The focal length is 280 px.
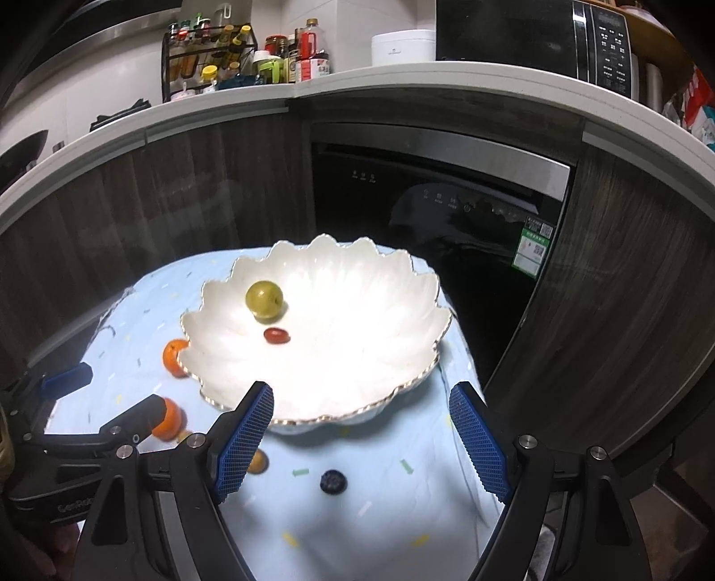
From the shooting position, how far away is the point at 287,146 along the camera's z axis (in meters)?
0.613

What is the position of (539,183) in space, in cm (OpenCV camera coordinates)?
(23.6, -16.4, 27.8)

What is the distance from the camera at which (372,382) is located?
10.33 inches

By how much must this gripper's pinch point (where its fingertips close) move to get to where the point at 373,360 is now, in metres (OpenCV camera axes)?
(0.013, 0.020, 0.160)

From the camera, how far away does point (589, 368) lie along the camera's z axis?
0.311m

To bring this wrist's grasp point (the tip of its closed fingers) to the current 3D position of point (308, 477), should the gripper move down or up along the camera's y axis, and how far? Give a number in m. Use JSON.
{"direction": "down", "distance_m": 0.107}

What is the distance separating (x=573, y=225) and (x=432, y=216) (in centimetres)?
24.5

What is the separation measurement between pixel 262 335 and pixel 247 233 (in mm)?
460

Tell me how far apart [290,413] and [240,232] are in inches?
22.55

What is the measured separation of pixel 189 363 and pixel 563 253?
463 millimetres

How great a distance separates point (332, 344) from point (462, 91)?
1.309 feet

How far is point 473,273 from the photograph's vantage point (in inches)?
17.25

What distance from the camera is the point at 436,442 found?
218mm

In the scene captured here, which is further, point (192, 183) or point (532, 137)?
point (192, 183)

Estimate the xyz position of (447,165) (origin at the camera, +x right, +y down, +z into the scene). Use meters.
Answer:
(0.140, -0.229, 0.383)

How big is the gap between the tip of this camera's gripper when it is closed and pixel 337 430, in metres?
0.131

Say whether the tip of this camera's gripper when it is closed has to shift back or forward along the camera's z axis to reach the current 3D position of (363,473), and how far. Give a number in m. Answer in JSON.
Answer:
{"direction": "forward", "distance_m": 0.072}

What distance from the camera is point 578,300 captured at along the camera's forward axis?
11.74 inches

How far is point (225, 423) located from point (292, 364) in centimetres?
21.2

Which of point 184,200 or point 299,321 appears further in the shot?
point 184,200

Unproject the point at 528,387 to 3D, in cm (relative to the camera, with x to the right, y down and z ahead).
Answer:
(31.3, 14.7, 42.6)

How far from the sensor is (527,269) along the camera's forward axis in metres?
0.352

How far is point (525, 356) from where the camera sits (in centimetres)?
41.0

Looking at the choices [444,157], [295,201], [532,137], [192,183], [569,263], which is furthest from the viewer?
[295,201]

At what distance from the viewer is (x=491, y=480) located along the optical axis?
0.067 metres

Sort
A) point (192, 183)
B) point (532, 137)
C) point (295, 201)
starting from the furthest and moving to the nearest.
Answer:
point (295, 201)
point (192, 183)
point (532, 137)

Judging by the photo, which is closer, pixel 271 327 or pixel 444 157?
pixel 271 327
